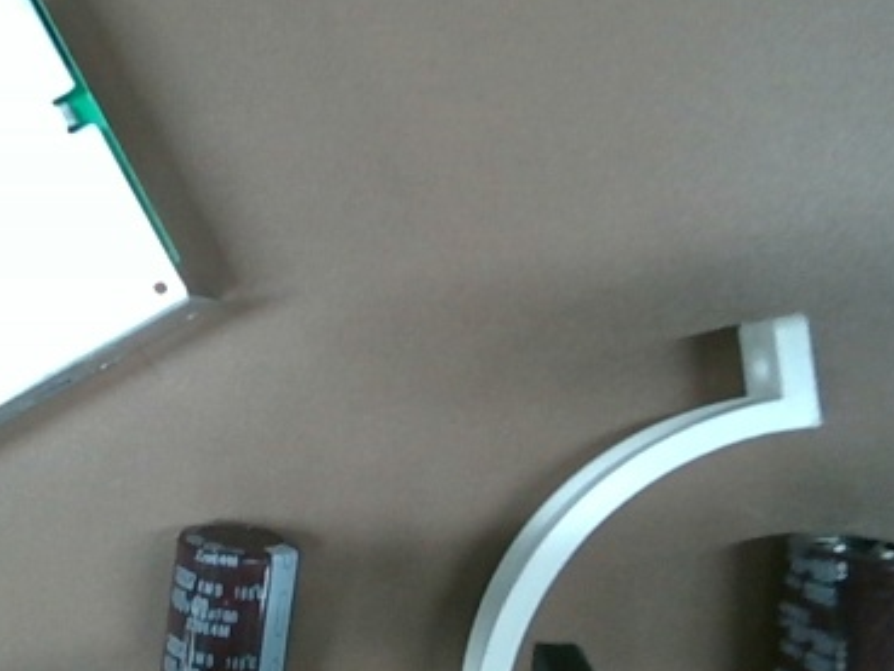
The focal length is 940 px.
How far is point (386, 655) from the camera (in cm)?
24.1
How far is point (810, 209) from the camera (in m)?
0.232
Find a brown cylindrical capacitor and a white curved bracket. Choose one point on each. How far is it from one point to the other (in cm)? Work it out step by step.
Brown cylindrical capacitor: pixel (233, 580), depth ≈ 21.6 cm
White curved bracket: pixel (781, 400), depth ≈ 20.7 cm
Offset in the image plane ≈ 12.9 cm
Depth offset = 21.6 - 20.7 = 0.9 cm
Distance = √(offset in the image plane² + depth offset²) = √(12.9² + 0.9²) = 12.9 cm
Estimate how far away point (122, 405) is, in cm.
24.5
